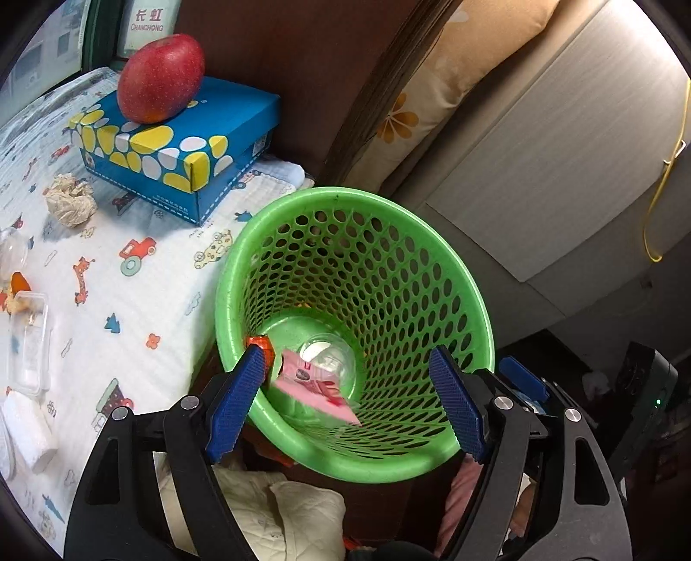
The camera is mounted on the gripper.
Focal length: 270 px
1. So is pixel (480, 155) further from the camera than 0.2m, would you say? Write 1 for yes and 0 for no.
1
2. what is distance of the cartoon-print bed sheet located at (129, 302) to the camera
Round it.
Around 0.17m
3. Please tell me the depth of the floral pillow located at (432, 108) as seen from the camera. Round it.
Around 0.47m
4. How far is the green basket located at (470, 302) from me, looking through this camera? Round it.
Around 0.28m
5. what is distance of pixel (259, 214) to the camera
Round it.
Around 0.20m
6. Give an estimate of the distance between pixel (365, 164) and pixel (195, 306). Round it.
Around 0.57m
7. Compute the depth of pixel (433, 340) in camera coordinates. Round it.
Around 0.32m
